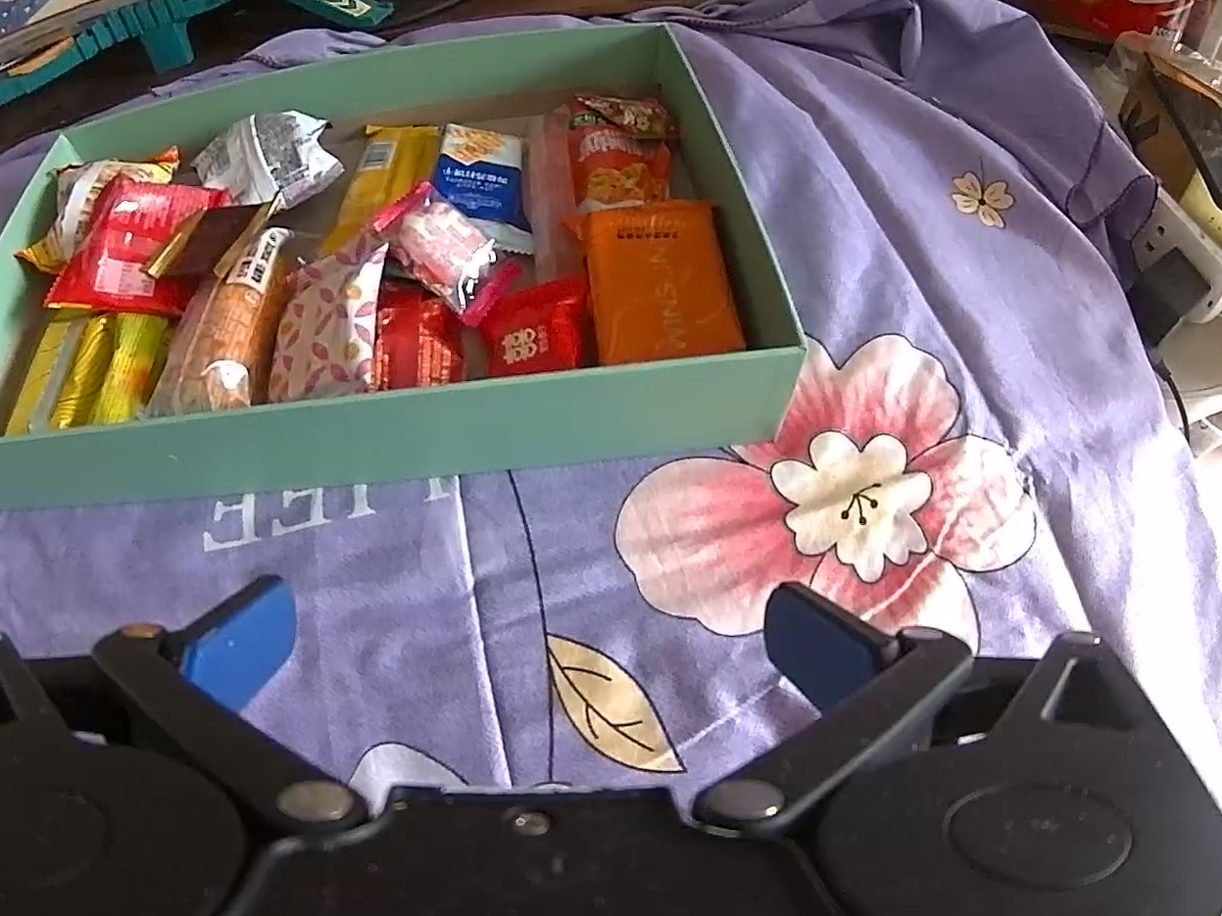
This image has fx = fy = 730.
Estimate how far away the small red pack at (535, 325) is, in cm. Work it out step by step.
True size ~ 4.4 cm
Opposite edges: (481, 332), (589, 320)
Size in the image = sqrt((589 - 481)**2 + (332 - 320)**2) = 109 px
Distance = focal length * true size / size in the image = 730 * 4.4 / 109 = 29.5 cm
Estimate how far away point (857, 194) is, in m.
0.35
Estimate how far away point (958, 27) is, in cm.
38.9
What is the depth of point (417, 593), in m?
0.25
